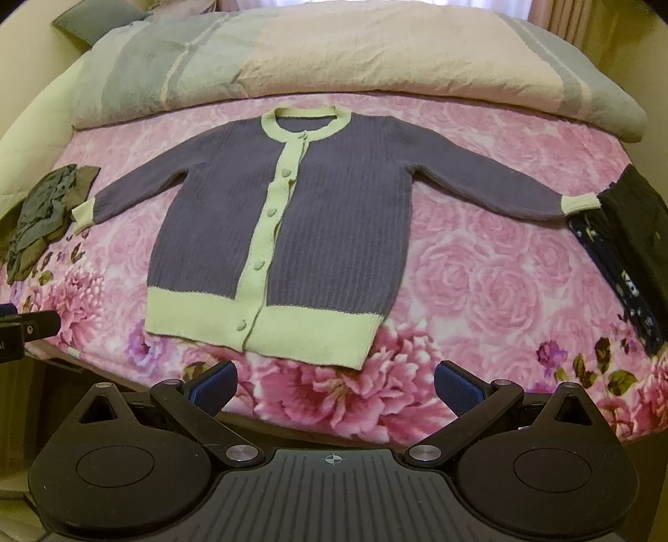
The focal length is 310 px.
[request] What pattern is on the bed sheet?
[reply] pink flowers
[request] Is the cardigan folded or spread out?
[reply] spread out flat
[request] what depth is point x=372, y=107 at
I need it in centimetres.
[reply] 64.6
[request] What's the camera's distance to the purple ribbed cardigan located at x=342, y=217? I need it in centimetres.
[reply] 49.2
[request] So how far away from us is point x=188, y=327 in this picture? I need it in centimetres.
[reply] 43.4
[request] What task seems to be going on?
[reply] folding clothes
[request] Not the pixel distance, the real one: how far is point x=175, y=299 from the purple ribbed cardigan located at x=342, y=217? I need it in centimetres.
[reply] 30.8
